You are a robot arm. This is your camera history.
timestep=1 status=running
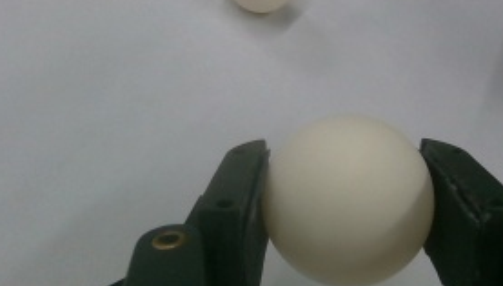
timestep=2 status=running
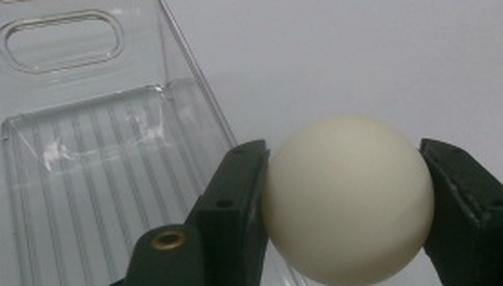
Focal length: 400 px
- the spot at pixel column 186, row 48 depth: 19 cm
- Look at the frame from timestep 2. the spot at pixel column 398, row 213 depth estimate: 7 cm
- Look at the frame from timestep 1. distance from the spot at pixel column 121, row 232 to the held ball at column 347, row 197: 11 cm
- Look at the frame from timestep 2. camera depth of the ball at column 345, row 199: 7 cm
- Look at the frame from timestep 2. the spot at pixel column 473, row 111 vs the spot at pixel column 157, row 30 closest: the spot at pixel column 157, row 30
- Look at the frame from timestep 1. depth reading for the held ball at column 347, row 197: 7 cm
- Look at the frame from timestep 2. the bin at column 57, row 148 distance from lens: 24 cm
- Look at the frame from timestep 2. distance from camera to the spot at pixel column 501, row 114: 27 cm
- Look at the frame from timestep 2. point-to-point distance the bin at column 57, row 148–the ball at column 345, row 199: 21 cm
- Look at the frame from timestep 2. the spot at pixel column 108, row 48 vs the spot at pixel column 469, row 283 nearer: the spot at pixel column 469, row 283
